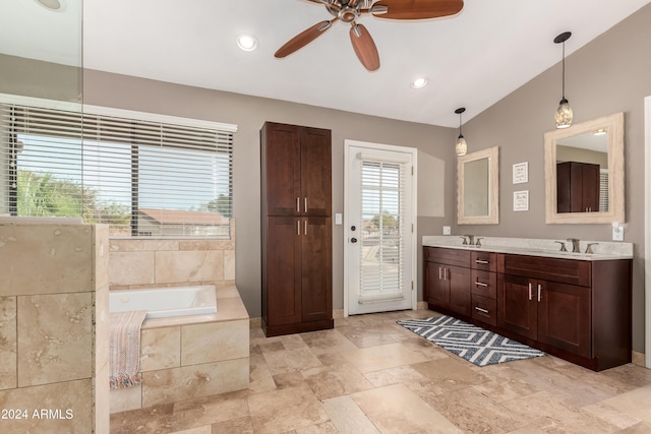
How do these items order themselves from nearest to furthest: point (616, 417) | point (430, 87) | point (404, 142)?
point (616, 417)
point (430, 87)
point (404, 142)

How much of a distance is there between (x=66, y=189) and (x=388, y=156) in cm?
354

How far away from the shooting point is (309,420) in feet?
5.95

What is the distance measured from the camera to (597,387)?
217 centimetres

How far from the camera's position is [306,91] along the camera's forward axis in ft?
11.2

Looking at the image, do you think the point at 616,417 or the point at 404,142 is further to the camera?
the point at 404,142

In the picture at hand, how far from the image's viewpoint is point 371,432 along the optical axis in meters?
1.71

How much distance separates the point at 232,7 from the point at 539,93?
3.24 meters

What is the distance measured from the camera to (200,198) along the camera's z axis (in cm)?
322

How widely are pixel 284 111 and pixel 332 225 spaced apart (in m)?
1.45

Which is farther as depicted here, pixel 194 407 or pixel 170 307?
pixel 170 307

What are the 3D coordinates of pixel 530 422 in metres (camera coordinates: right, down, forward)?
(1.20, 1.21, 1.78)

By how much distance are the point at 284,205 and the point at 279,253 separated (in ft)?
1.65

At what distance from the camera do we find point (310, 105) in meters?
3.66

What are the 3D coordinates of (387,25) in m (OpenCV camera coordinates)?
(0.52, -1.63, 2.58)

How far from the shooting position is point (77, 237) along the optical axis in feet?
3.16

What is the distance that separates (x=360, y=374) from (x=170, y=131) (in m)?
2.92

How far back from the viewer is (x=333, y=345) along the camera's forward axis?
2953 millimetres

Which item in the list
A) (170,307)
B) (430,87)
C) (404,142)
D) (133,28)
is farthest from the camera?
(404,142)

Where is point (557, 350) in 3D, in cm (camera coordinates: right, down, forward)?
(203, 117, 265)

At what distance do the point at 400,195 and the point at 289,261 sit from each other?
1.84 m

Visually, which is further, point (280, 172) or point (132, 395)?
point (280, 172)

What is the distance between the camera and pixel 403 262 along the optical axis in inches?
163
